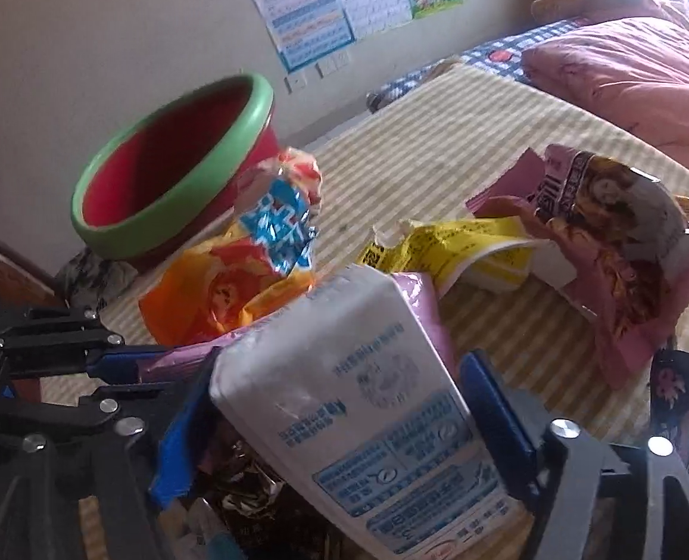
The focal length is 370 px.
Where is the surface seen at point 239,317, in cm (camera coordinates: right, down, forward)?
(-5.1, 1.8, 17.3)

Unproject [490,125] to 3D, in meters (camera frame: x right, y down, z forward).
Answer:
(0.114, -0.120, 0.252)

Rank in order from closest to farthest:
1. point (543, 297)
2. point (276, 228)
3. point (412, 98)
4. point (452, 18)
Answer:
point (543, 297) → point (276, 228) → point (412, 98) → point (452, 18)

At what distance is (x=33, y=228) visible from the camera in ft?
4.219

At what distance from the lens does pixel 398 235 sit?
0.718 feet

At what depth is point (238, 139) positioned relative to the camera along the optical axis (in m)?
0.250

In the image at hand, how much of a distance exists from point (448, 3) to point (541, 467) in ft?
7.318

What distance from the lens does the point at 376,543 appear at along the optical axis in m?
0.087

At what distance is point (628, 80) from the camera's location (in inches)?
20.28

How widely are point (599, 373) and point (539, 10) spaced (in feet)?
5.831

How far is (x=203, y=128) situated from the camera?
0.393m

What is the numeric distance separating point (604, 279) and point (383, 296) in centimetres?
10.2

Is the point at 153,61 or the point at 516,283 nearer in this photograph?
the point at 516,283

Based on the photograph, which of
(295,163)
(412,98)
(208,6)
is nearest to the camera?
(295,163)

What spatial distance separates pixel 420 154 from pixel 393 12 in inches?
69.18

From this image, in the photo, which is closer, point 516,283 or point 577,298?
point 577,298

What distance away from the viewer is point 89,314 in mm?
150

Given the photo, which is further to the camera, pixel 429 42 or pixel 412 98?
pixel 429 42

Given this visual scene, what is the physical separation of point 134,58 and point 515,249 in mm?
1583

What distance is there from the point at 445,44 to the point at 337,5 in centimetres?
72.8

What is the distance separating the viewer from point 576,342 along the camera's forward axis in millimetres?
152

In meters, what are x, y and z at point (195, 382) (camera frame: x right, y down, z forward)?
(-0.039, 0.027, 0.089)

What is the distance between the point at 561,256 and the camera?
0.141m
